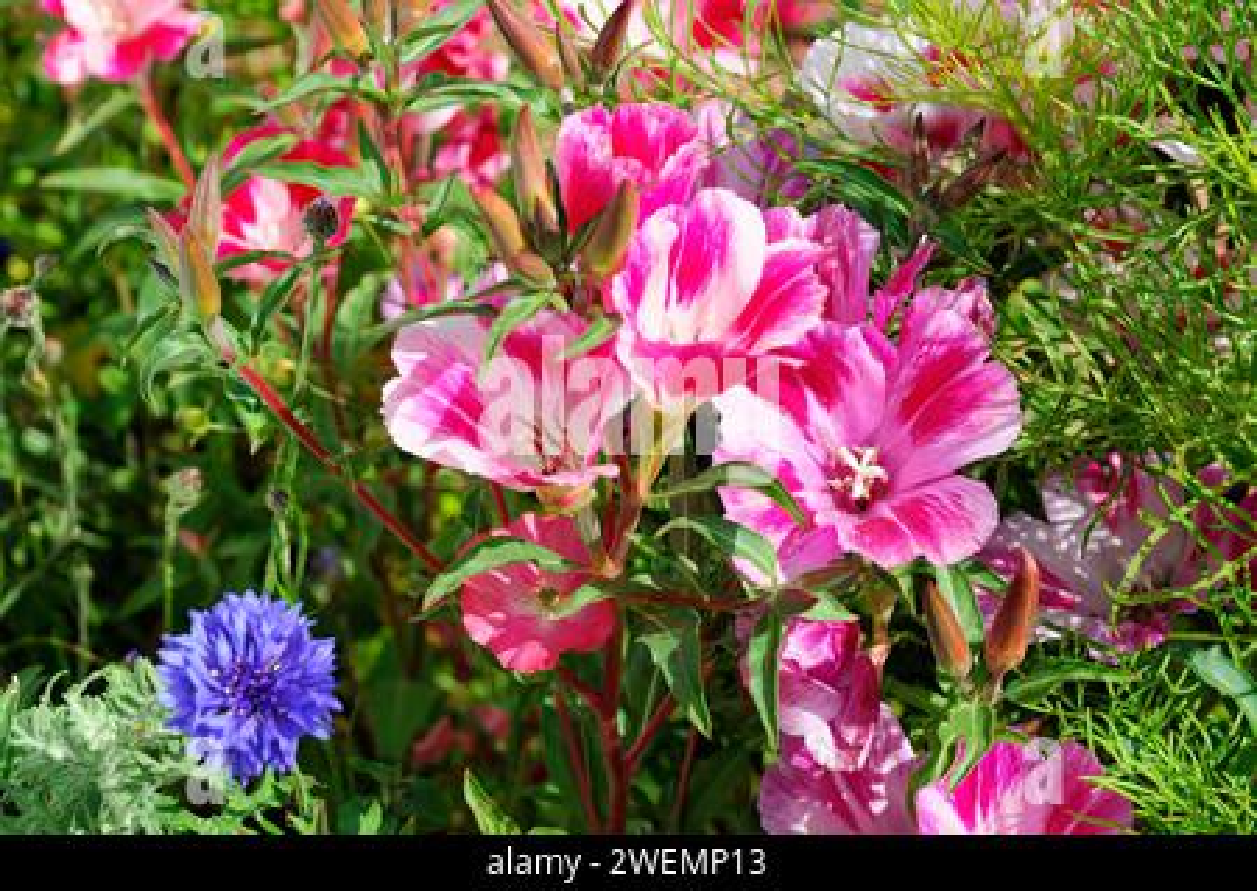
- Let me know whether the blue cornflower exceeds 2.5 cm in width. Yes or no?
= yes
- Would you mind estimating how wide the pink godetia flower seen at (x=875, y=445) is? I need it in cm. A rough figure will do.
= 6
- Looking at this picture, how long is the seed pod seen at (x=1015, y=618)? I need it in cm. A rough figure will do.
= 3
